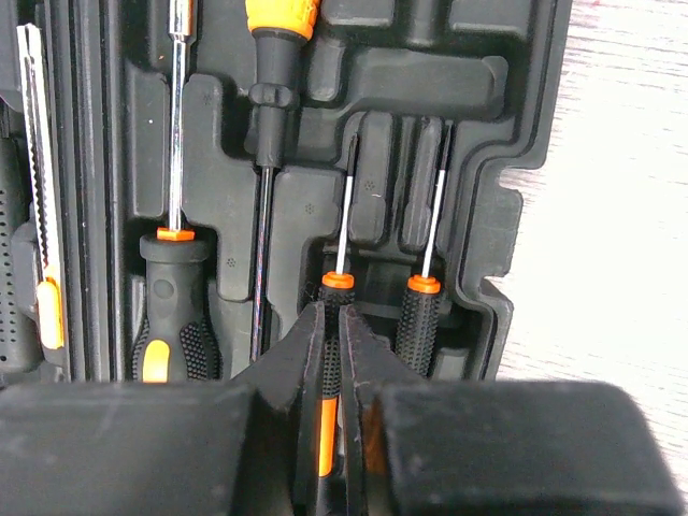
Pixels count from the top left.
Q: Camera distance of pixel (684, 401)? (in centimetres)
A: 14.9 centimetres
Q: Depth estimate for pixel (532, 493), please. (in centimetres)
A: 2.9 centimetres
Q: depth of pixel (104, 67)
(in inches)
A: 4.8 inches
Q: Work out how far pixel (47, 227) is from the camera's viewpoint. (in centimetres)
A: 14.2 centimetres
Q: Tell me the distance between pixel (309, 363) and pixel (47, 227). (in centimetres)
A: 11.1 centimetres
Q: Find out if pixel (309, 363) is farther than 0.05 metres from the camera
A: yes
